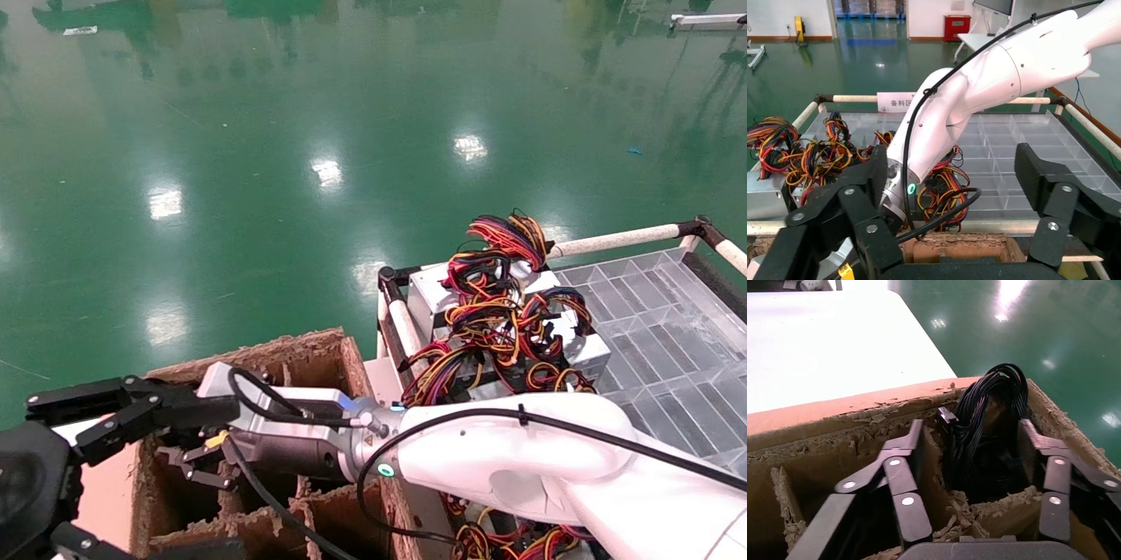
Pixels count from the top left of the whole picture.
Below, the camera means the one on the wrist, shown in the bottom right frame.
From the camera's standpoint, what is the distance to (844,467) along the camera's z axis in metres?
0.185

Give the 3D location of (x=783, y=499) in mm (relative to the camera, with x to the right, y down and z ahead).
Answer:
(-84, 44, 148)

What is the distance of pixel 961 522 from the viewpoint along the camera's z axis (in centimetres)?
14.8

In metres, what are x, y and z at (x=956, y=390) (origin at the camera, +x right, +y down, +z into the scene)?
(0.017, -0.023, 0.197)

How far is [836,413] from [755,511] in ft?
0.296

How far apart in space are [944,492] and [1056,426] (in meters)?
0.101

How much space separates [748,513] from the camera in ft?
0.592

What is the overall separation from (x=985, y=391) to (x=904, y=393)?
0.199 feet

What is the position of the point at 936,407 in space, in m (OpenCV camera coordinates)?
(0.002, -0.009, 0.190)

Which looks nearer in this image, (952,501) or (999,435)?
(952,501)

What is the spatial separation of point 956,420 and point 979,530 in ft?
0.236

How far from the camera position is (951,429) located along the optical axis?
0.573 ft

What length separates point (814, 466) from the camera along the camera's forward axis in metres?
0.173

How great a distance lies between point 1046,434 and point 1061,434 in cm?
1.2

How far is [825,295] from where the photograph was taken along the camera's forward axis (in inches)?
29.54

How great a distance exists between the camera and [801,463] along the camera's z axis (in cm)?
16.8

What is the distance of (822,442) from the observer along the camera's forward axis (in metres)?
0.167

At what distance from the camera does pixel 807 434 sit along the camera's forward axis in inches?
6.35

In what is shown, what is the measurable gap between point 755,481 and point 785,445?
0.031 m
